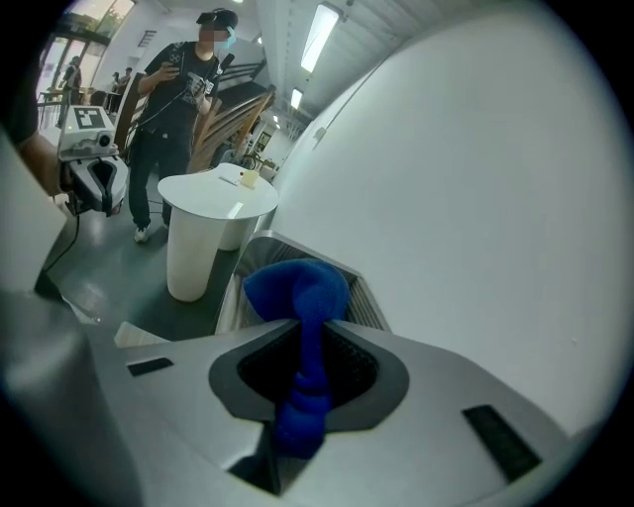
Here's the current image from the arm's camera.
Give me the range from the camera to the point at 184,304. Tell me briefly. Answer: Close to 77.5 centimetres.
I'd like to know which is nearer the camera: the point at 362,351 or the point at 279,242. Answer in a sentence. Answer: The closer one is the point at 362,351.
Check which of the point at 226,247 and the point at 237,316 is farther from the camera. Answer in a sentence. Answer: The farther one is the point at 226,247.
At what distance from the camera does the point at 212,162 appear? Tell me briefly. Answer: Around 242.8 centimetres.
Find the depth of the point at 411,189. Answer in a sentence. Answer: I'd say 17.5 centimetres.
